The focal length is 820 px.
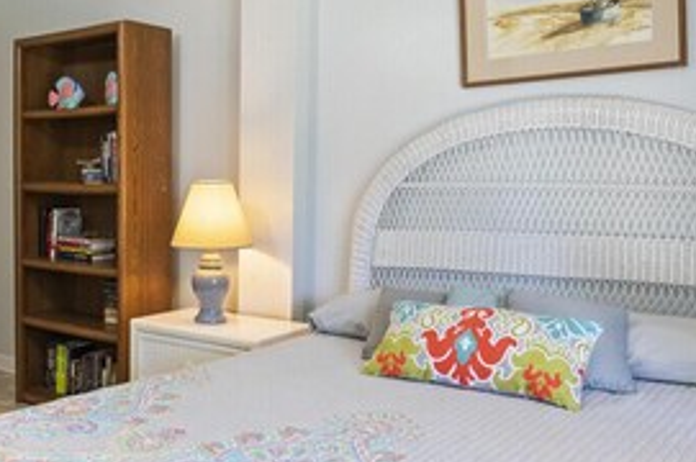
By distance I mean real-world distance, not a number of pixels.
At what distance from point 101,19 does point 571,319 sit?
112 inches

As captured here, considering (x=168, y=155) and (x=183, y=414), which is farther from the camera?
(x=168, y=155)

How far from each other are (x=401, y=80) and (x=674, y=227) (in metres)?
1.08

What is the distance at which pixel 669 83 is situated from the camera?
287 centimetres

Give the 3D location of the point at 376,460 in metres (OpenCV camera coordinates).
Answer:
(0.04, 0.46, 1.71)

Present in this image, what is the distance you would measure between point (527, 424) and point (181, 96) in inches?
95.7

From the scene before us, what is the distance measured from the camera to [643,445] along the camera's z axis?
1.94 m

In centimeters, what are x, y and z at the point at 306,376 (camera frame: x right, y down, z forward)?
(-13, 42, 244)

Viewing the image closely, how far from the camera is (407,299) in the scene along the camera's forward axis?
9.22 ft

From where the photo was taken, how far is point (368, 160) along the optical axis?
3375 millimetres

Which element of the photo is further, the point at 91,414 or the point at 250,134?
the point at 250,134

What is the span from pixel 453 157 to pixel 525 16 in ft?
1.79

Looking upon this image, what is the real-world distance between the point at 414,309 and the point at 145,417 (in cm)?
99

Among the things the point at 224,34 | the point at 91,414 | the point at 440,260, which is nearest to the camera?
the point at 91,414

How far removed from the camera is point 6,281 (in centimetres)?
456

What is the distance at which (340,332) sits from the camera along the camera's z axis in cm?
308

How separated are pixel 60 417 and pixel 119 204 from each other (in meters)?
1.89

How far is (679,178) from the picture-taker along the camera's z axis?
284 cm

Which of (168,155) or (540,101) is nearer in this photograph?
(540,101)

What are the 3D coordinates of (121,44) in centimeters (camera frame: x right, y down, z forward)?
(-101, -84, 353)

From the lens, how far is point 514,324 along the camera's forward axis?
2.41m

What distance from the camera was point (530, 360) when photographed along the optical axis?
2.32m

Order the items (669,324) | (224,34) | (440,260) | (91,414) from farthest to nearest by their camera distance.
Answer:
(224,34)
(440,260)
(669,324)
(91,414)
